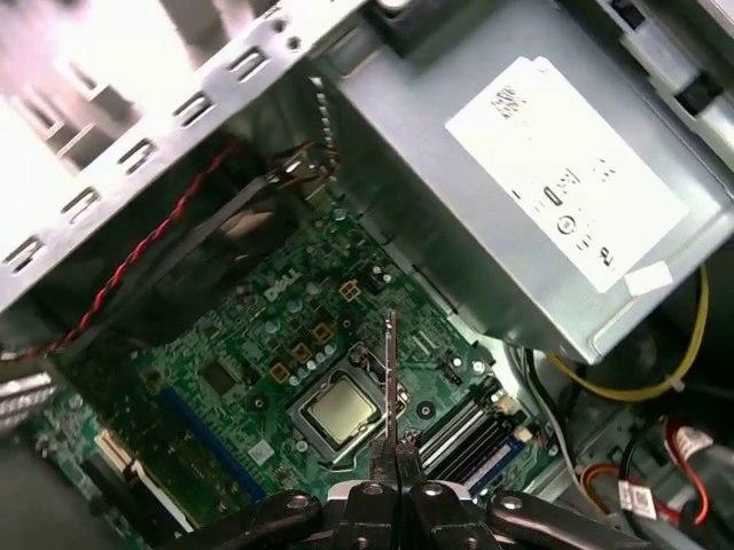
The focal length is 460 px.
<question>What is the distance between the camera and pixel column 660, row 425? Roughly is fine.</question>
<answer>Around 28 cm.</answer>
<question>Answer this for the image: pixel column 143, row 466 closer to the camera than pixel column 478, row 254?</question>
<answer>No.</answer>
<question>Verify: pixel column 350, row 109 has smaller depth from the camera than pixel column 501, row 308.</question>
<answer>Yes.</answer>
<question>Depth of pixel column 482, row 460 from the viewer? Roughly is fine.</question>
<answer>Around 28 cm.</answer>
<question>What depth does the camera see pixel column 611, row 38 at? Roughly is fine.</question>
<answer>Around 15 cm.</answer>
